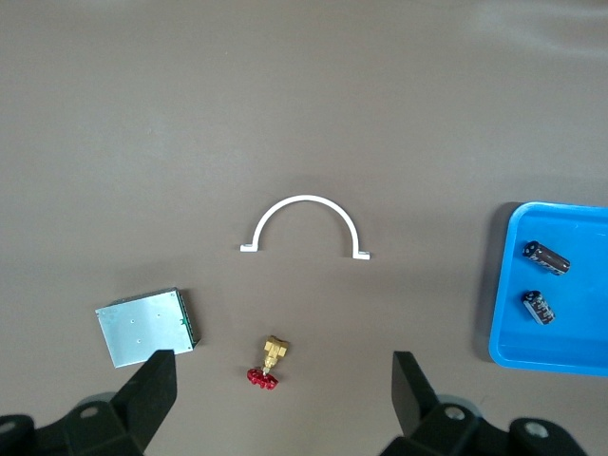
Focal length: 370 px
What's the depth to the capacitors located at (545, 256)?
The range from the camera to the capacitors located at (545, 256) is 554 millimetres.

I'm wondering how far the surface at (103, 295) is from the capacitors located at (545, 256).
The direct distance between the capacitors located at (545, 256) and the surface at (103, 295) works out to 699 millimetres.

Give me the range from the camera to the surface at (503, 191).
The photo places the surface at (503, 191) at a depth of 574 millimetres.

